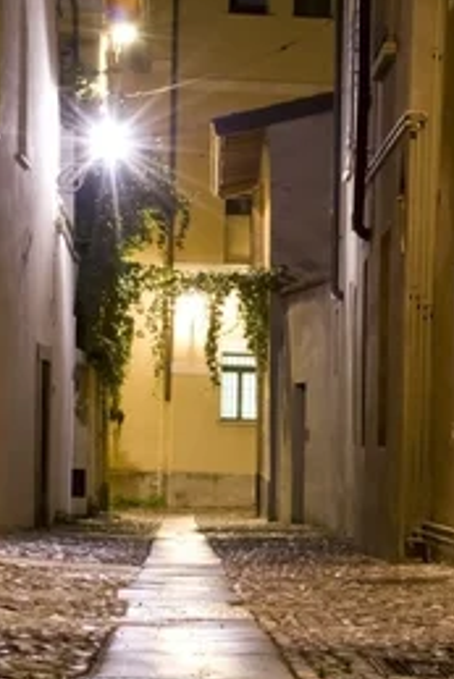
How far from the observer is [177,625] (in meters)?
6.54

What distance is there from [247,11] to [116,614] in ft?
91.3

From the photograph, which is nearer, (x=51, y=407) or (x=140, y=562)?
(x=140, y=562)

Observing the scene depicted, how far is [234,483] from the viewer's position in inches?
1201

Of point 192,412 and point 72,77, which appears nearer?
point 72,77

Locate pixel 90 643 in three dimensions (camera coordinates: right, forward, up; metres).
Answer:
(-0.51, 5.86, -1.13)

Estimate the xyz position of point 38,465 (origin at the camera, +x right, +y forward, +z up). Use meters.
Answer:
(-2.05, 17.27, -1.37)

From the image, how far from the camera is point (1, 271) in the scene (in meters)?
14.1

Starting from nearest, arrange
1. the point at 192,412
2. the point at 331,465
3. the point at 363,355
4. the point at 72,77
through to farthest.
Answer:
the point at 363,355 < the point at 331,465 < the point at 72,77 < the point at 192,412

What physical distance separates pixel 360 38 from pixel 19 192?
367cm

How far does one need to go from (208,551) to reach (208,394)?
17.4 meters

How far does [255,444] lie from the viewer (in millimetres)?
29615

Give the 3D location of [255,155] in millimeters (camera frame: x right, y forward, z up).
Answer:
(480, 26911, 3053)

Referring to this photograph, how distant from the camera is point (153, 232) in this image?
96.7ft

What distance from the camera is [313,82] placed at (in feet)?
112

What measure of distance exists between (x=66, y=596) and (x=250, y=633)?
6.04 feet

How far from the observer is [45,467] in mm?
17906

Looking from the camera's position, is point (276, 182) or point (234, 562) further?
point (276, 182)

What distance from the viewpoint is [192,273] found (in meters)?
28.3

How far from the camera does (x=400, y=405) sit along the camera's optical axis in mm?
11595

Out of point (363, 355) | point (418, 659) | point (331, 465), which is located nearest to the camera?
point (418, 659)

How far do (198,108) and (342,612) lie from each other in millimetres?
27183

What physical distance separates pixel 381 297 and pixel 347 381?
125 inches
